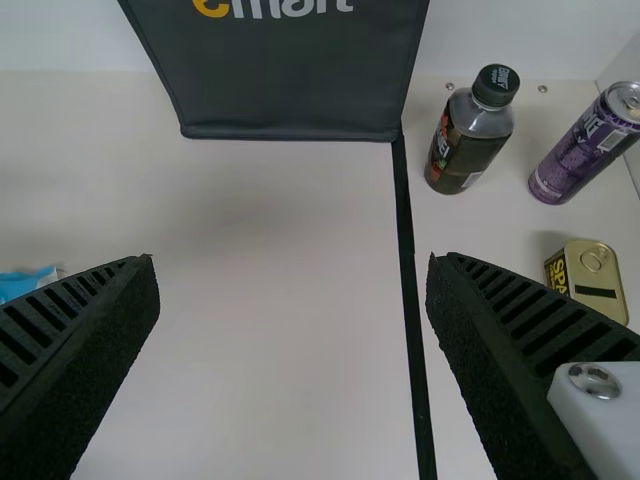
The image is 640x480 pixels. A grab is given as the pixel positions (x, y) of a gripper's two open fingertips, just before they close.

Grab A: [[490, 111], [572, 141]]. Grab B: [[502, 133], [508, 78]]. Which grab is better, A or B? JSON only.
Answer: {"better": "B", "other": "finger_hits_object"}

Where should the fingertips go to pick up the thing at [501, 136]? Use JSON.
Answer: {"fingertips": [[446, 91], [526, 118]]}

